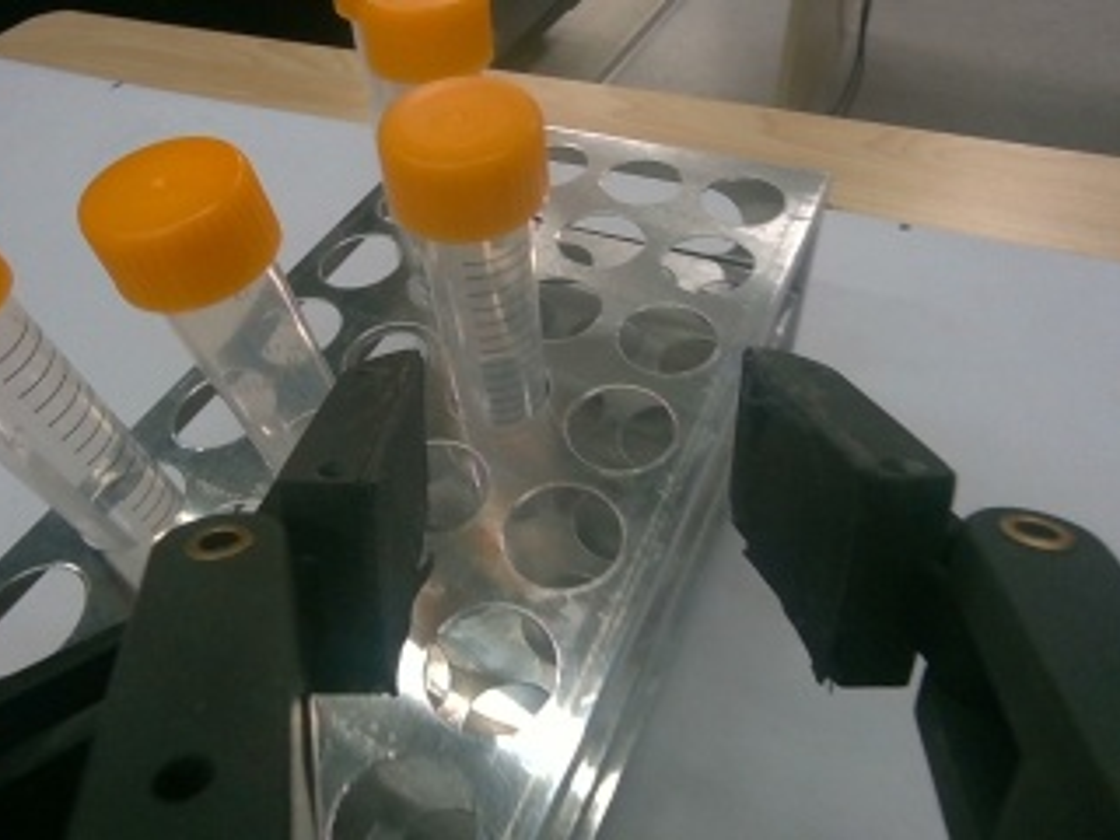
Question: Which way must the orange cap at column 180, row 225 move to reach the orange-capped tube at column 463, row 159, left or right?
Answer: Right.

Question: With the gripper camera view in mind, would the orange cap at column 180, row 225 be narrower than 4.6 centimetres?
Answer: Yes.

